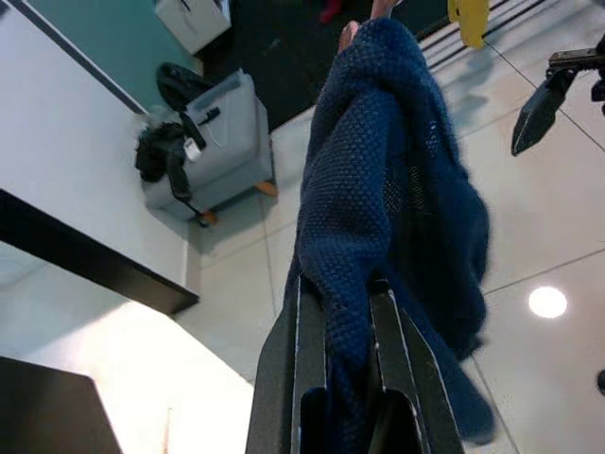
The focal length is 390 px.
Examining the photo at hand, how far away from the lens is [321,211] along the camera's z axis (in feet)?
0.291

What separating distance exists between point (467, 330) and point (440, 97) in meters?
0.072

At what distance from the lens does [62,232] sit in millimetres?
1073

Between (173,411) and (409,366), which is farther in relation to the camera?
(173,411)

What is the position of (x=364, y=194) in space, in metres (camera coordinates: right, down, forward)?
(0.013, -0.007, 0.086)

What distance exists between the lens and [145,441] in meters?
1.201

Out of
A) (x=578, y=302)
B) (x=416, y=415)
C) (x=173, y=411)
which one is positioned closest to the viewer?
(x=416, y=415)

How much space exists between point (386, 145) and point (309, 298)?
0.042 meters

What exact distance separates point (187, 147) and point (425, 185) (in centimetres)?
137.5

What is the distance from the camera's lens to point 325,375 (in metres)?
0.064

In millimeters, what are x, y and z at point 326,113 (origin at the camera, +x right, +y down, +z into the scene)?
(5, -30, 101)

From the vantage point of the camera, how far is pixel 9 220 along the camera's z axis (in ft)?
3.315

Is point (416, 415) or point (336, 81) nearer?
point (416, 415)

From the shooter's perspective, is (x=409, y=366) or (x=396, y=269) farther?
(x=396, y=269)

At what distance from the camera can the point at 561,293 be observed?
0.934 meters

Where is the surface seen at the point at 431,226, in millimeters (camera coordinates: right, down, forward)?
(35, 0, 108)

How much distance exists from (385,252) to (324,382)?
3.4cm

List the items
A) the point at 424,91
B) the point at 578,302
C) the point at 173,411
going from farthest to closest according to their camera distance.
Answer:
the point at 173,411
the point at 578,302
the point at 424,91

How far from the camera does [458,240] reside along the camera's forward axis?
10.9cm

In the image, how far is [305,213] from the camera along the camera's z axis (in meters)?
0.093

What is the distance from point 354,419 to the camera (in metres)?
0.070

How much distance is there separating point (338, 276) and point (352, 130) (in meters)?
0.036
